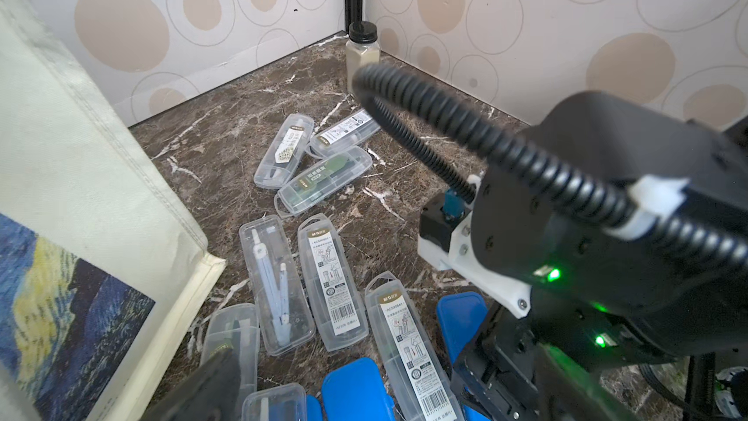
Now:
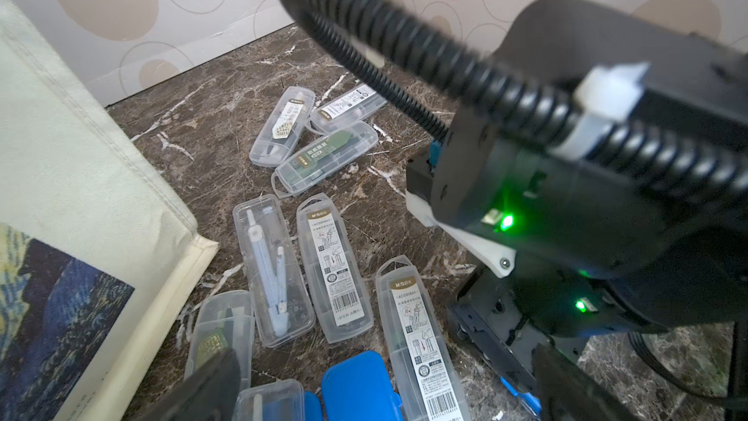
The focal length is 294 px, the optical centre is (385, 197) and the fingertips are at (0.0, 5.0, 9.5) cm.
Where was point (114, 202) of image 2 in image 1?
[141, 225]
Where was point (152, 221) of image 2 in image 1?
[171, 241]
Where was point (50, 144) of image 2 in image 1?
[96, 178]
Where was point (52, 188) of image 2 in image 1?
[95, 215]
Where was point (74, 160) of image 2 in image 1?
[113, 190]
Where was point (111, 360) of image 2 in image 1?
[132, 367]
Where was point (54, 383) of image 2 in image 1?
[90, 384]
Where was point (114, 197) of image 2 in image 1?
[142, 221]
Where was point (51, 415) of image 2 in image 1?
[86, 414]
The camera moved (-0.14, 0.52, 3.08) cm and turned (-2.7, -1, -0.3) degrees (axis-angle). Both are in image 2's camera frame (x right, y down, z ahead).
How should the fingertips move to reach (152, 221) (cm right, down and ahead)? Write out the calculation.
In image 1: (171, 241)
Lens distortion: small
Corrected for the turn = (171, 241) rotated by (2.7, 1, 0.3) degrees = (180, 225)
Parallax in x = 180 − 152 = 28 px
Pixels from centre = 180 − 385 = -205 px
Depth = (focal length × move right − pixels from centre × move ahead) ÷ parallax = (294 × (-0.14) − (-205) × 3.08) ÷ 28 = (-41.16 − (-631.4)) ÷ 28 = 590.24 ÷ 28 = 21.1 cm
Right of the camera = (x − centre x) × depth ÷ focal length = (152 − 385) × 21.1 ÷ 294 = -16.7 cm
Down from the camera = (y − centre y) × depth ÷ focal length = (221 − 197) × 21.1 ÷ 294 = 1.7 cm
From the fingertips = (right, down, depth) − fingertips = (-16.7, 1.7, 21.1) − (0.0, 5.0, 9.5) = (-16.7, -3.3, 11.6) cm
Between the fingers? no
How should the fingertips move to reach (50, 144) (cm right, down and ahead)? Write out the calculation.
In image 1: (96, 178)
Lens distortion: small
Corrected for the turn = (96, 178) rotated by (2.7, 1, 0.3) degrees = (105, 163)
Parallax in x = 105 − 50 = 55 px
Pixels from centre = 105 − 385 = -280 px
Depth = (focal length × move right − pixels from centre × move ahead) ÷ parallax = (294 × (-0.14) − (-280) × 3.08) ÷ 55 = (-41.16 − (-862.4)) ÷ 55 = 821.24 ÷ 55 = 14.9 cm
Right of the camera ≈ -17.1 cm
Down from the camera ≈ -2.5 cm
From the fingertips = (right, down, depth) − fingertips = (-17.1, -2.5, 14.9) − (0.0, 5.0, 9.5) = (-17.1, -7.5, 5.4) cm
Between the fingers? no
